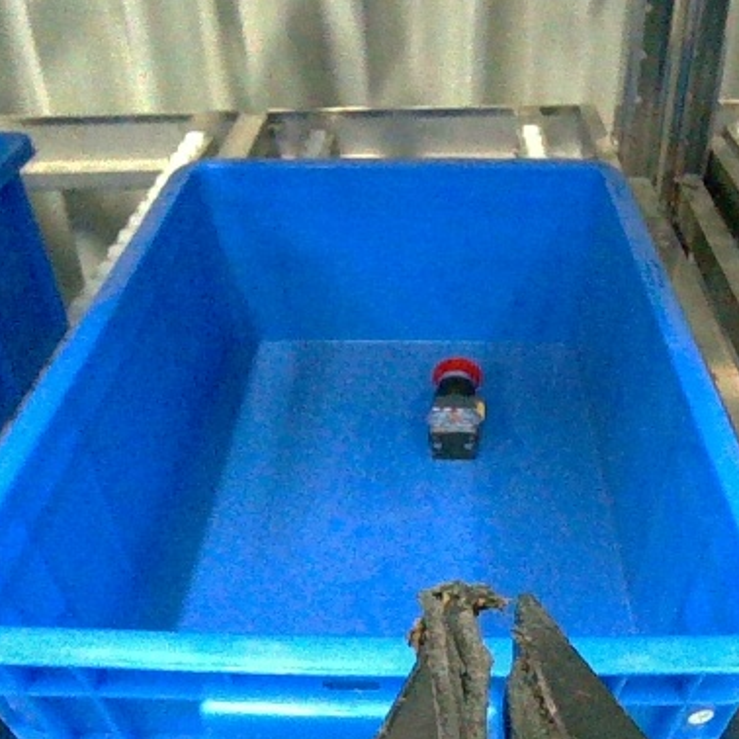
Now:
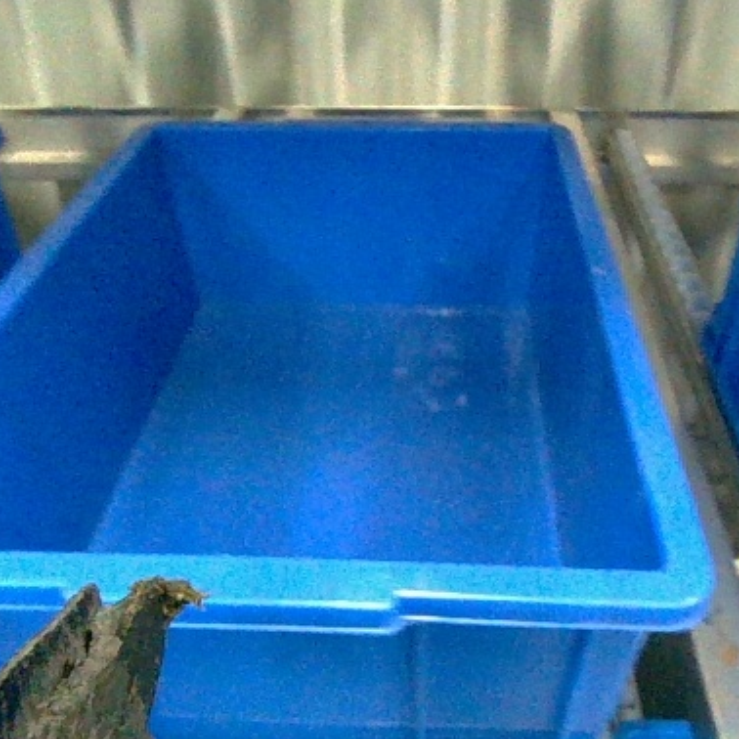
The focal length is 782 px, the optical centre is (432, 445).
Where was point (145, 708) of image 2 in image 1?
on the gripper
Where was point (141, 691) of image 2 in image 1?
on the gripper
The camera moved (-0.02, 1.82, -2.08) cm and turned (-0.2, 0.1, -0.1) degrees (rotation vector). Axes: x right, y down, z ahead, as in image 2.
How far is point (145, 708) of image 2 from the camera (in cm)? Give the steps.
In image 1: it moves with the camera, so can't triangulate
Depth ≈ 9.4 cm
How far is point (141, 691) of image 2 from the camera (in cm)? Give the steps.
In image 1: it moves with the camera, so can't triangulate
Depth ≈ 9.2 cm
